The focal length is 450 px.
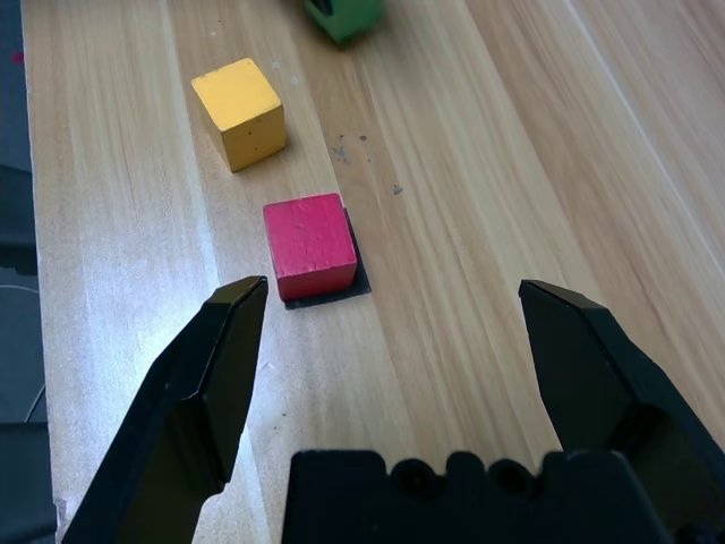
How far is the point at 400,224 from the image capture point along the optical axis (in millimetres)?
271

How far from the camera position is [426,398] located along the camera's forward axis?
23.6 cm

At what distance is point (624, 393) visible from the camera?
3.17 inches

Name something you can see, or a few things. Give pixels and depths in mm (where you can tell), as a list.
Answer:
- green block [342,13]
- yellow block [239,111]: 241 mm
- red block [309,244]: 218 mm

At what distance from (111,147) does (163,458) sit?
9.81 inches

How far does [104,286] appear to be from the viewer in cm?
23.5

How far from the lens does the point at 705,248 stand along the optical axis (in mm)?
290

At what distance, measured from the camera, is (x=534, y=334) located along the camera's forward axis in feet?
0.395

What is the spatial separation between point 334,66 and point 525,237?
0.567 ft

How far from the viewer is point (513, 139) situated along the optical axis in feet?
1.000

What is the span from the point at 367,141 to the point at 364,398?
0.161 metres

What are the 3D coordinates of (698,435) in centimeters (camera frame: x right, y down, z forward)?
(5.5, 2.7, 7.2)

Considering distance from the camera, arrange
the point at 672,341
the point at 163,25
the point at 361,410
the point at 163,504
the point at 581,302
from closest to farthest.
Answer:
the point at 163,504 → the point at 581,302 → the point at 361,410 → the point at 672,341 → the point at 163,25

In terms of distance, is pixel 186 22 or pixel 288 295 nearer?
pixel 288 295

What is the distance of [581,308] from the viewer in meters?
0.101

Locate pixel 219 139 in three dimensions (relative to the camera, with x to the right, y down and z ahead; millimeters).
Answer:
(-77, -72, 248)

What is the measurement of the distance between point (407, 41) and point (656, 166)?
0.647 feet

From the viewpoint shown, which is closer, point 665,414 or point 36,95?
point 665,414
